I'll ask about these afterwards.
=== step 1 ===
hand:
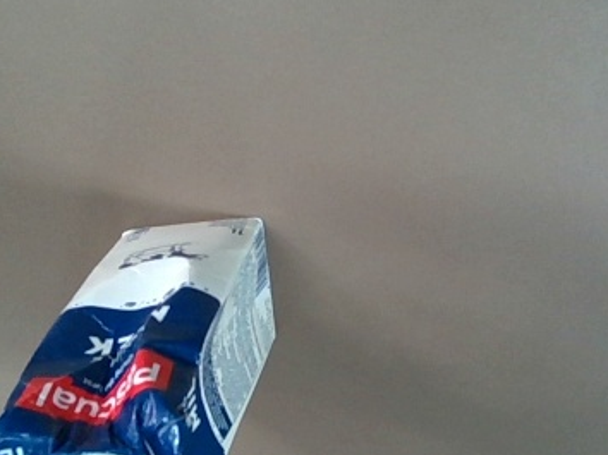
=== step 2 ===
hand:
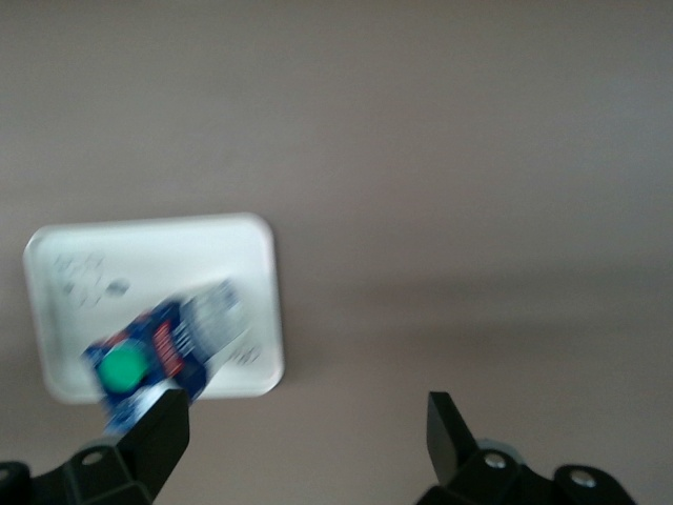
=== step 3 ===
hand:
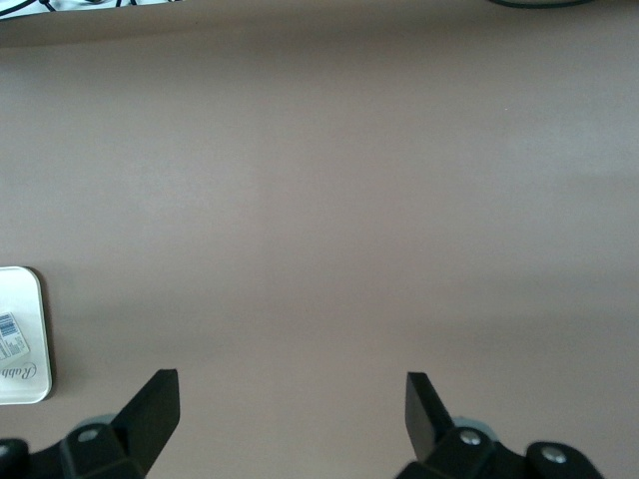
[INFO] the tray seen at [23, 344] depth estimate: 61.5 cm
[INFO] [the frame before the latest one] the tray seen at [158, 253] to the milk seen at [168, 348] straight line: 20.5 cm
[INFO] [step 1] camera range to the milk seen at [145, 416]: 17.4 cm
